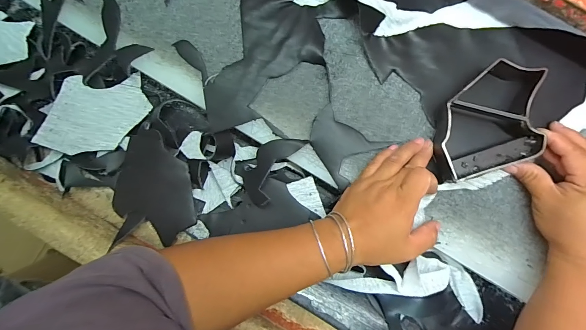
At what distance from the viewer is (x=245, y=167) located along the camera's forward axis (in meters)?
0.379

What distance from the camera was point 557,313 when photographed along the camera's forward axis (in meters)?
0.292

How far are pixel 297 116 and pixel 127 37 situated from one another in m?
0.232

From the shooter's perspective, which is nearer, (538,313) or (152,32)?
(538,313)

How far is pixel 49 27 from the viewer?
37.4 cm

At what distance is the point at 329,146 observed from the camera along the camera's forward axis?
0.358 metres

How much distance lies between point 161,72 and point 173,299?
0.268 metres

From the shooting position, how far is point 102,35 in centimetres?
36.9

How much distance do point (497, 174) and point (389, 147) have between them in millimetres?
131

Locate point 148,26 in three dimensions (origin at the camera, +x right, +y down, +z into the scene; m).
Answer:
(-0.178, -0.170, 0.367)

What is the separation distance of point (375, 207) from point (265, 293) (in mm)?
134

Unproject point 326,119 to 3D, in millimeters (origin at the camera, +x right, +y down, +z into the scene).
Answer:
(41, -55, 361)

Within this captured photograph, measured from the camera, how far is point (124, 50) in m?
0.368

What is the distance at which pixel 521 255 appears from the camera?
34.8cm

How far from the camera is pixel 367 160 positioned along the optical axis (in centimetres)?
35.3

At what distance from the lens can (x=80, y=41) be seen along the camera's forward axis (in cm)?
39.6

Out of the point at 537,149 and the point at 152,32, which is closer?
the point at 537,149

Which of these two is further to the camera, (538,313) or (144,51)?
(144,51)

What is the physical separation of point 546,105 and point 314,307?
0.368 m

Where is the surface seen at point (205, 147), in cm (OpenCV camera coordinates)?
(-11.0, -2.2, 37.5)

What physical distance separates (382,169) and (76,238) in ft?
1.161
